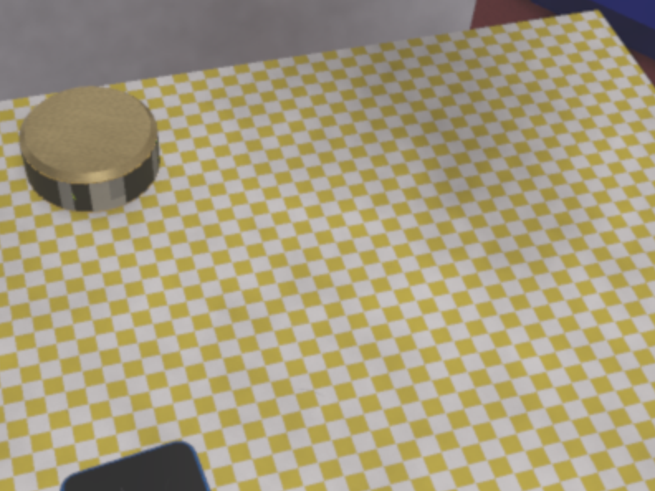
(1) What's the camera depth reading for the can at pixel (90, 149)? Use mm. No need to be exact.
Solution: Approximately 630 millimetres
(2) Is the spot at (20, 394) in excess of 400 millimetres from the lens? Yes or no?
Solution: Yes
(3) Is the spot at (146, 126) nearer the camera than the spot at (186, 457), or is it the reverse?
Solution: The spot at (186, 457)
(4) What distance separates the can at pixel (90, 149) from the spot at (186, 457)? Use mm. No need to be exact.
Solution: Approximately 207 millimetres
